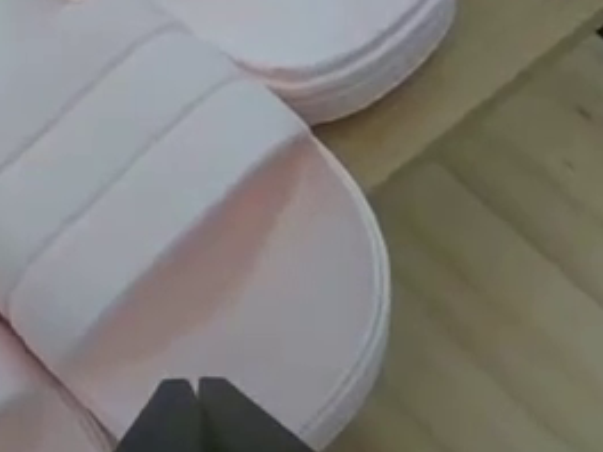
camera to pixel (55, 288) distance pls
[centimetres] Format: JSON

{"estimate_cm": 17.5}

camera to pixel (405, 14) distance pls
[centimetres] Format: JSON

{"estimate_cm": 22.1}

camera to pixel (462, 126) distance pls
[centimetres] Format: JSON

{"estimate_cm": 24.6}

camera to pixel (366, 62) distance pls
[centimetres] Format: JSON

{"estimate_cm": 22.1}

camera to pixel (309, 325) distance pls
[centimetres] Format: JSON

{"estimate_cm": 19.2}

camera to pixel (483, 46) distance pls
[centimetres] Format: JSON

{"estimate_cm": 25.2}

